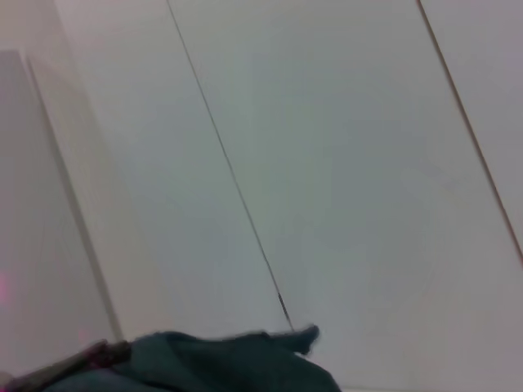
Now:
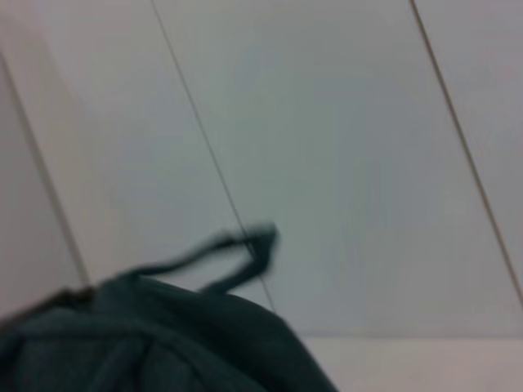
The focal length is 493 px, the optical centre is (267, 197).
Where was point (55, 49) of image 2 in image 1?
[93, 95]
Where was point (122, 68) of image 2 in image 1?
[156, 114]
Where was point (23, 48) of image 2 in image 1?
[61, 94]
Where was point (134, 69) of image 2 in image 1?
[167, 116]
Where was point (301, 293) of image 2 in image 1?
[330, 339]
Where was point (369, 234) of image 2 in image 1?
[400, 281]
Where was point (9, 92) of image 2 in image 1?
[46, 135]
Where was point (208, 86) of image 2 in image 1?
[239, 132]
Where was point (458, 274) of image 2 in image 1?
[493, 325]
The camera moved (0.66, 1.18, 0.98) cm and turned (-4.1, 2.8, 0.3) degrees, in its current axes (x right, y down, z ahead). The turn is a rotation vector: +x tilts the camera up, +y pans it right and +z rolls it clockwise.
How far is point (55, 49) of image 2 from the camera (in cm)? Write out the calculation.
Match in image 1: (93, 95)
Lens distortion: small
With the camera's turn undone = (93, 95) rotated by (4.1, -2.8, -0.3) degrees = (61, 56)
Shift in y = 56 - 49 = 7 px, too small to triangulate
Depth: about 107.0 cm
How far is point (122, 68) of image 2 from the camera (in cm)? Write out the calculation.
Match in image 1: (156, 114)
Lens distortion: small
With the camera's turn undone = (156, 114) rotated by (4.1, -2.8, -0.3) degrees = (128, 77)
Shift in y = 77 - 68 = 9 px, too small to triangulate
Depth: about 88.7 cm
